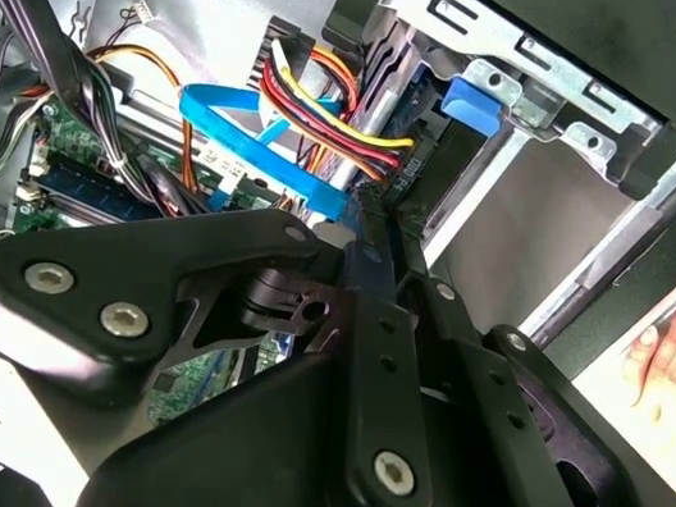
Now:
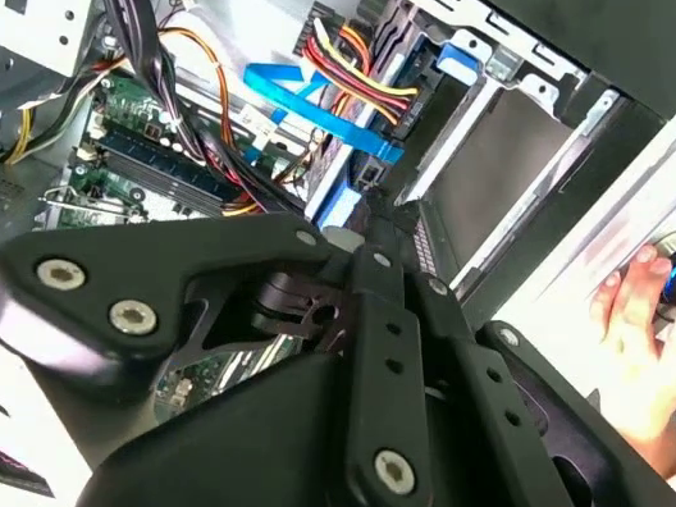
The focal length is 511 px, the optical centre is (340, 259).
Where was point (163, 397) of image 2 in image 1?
hidden
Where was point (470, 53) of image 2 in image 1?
[490, 92]
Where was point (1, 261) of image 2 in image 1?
on the gripper
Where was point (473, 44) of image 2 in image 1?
[494, 79]
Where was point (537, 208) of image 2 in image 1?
[580, 301]
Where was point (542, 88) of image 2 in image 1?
[593, 141]
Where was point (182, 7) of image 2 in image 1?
[137, 19]
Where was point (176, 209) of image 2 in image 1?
hidden
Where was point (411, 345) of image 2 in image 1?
on the gripper
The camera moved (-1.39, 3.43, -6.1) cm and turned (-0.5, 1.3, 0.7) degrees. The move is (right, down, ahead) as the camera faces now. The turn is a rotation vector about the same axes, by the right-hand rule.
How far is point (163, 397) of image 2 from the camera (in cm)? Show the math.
Match in image 1: hidden, so can't triangulate
Depth: about 46.2 cm
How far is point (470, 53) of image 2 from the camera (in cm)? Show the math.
Match in image 1: (490, 92)
Lens distortion: small
With the camera's turn undone = (490, 92) rotated by (0.5, -1.3, -0.7) degrees = (476, 86)
Parallax in y = 86 - 53 = 33 px
Pixels from centre = 86 - 259 = -173 px
Depth = (focal length * move down - pixels from centre * move ahead) / parallax = (511 * 3.43 - (-173) * (-6.1)) / 33 = (1752.73 - 1055.3) / 33 = 697.43 / 33 = 21.1 cm
